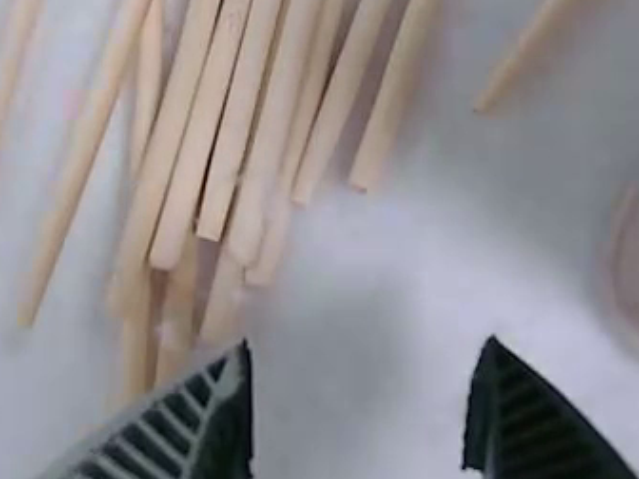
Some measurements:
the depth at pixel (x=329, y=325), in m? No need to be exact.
Approx. 0.17 metres.

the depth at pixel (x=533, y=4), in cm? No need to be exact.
Approx. 16 centimetres.

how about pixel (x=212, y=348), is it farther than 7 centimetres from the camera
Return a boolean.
True

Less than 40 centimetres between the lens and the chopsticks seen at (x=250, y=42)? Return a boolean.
True

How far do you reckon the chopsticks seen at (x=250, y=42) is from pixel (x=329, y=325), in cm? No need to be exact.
Approx. 6 centimetres.

